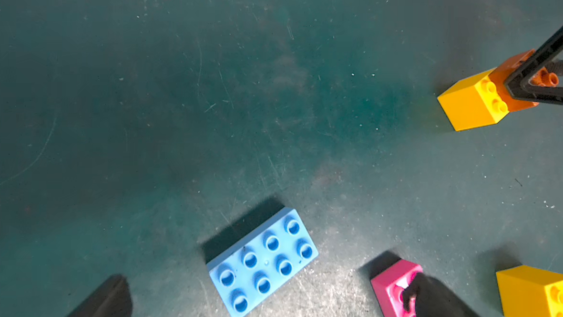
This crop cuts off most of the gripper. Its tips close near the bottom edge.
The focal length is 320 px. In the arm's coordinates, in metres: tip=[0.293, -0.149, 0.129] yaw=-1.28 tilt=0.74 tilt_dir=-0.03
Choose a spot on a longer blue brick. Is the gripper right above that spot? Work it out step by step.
Longer blue brick: pixel (262, 264)
Spot straight below the gripper: (220, 244)
Gap right in the picture ~ 0.022 m
Gap up in the picture ~ -0.009 m
Picture right, in the arm's axes = (cos(yaw), sin(yaw)) = (cos(-1.28), sin(-1.28)) = (0.287, -0.958)
Picture up, in the arm's axes = (-sin(yaw), cos(yaw)) = (0.958, 0.287)
Move = gap right * picture right + gap up * picture up = 0.022 * (0.287, -0.958) + (-0.009) * (0.958, 0.287) = (-0.002, -0.024) m
New position = tip + move = (0.293, -0.149) + (-0.002, -0.024) = (0.291, -0.173) m
Length of the move = sqrt((-0.002)**2 + (-0.024)**2) = 0.024 m
Lined up (within 0.02 m)? 0.024 >= 0.02, so no
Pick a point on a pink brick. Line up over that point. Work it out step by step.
Pink brick: pixel (393, 294)
Spot straight below the gripper: (220, 244)
Gap right in the picture ~ 0.113 m
Gap up in the picture ~ -0.031 m
Picture right, in the arm's axes = (cos(yaw), sin(yaw)) = (cos(-1.28), sin(-1.28)) = (0.287, -0.958)
Picture up, in the arm's axes = (-sin(yaw), cos(yaw)) = (0.958, 0.287)
Move = gap right * picture right + gap up * picture up = 0.113 * (0.287, -0.958) + (-0.031) * (0.958, 0.287) = (0.003, -0.117) m
New position = tip + move = (0.293, -0.149) + (0.003, -0.117) = (0.296, -0.266) m
Length of the move = sqrt(0.003**2 + (-0.117)**2) = 0.117 m
Lined up before the move (within 0.02 m)? 0.117 >= 0.02, so no
